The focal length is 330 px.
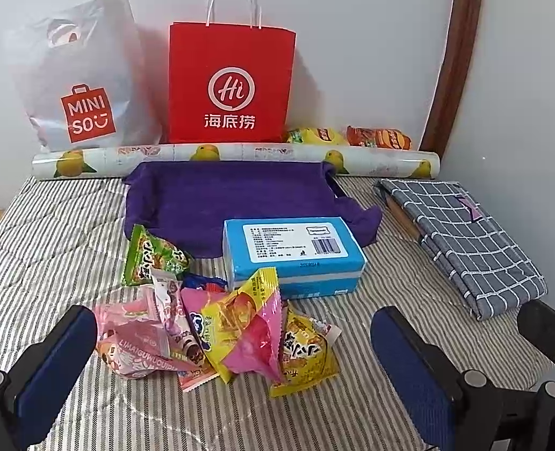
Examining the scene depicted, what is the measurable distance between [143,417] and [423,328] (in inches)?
12.98

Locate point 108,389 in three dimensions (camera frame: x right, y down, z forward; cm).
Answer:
(-15.0, 15.5, 24.9)

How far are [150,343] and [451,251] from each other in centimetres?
42.4

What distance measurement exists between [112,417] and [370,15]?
33.16 inches

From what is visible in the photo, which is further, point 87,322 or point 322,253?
point 322,253

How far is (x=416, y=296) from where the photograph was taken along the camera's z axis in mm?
417

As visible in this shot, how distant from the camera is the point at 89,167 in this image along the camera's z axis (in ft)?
1.67

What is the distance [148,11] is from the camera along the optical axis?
1.673 ft

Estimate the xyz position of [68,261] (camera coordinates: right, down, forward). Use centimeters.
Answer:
(-27.1, 5.0, 36.8)

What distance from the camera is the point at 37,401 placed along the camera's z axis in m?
0.06

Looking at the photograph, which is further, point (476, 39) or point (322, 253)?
point (476, 39)

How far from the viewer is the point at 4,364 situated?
22.7cm

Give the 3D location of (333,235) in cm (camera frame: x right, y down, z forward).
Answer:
(6.9, 1.2, 40.1)

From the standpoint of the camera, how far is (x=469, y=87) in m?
0.71

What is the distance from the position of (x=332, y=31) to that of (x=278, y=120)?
256mm

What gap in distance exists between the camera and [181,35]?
1.568 ft

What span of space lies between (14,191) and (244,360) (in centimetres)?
78.6

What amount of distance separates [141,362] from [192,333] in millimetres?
71

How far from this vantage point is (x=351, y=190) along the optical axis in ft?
2.10

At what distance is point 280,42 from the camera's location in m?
0.53

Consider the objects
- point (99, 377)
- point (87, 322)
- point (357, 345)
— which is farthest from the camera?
point (357, 345)

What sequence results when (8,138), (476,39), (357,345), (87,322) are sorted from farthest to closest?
(476,39) → (8,138) → (357,345) → (87,322)

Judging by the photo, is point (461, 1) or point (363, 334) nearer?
point (363, 334)
